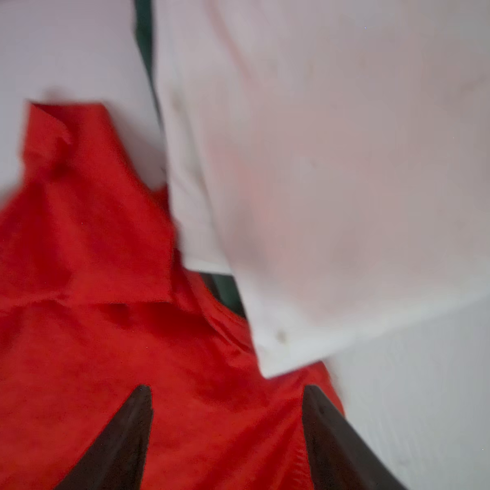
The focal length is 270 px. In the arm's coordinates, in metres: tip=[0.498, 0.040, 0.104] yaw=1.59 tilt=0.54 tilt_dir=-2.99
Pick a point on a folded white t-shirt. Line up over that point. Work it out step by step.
Folded white t-shirt: at (376, 191)
Going straight down, the gripper lands at: (229, 340)
Gap right in the image ≈ 0.079 m
Gap up in the image ≈ 0.080 m
Image right, in the arm's axes = (cos(yaw), sin(yaw)) = (cos(1.59), sin(1.59)) = (-0.019, 1.000)
Image up, in the arm's axes = (-sin(yaw), cos(yaw)) = (-1.000, -0.019)
Move = gap right × image right + gap up × image up = 0.079 × (-0.019, 1.000) + 0.080 × (-1.000, -0.019) = (-0.082, 0.077) m
Goal = tip + move = (0.498, 0.040) + (-0.082, 0.077) = (0.416, 0.117) m
Distance to move = √((-0.082)² + 0.077²) = 0.112 m
Lined up before moving (within 0.02 m)? 0.112 ≥ 0.02, so no
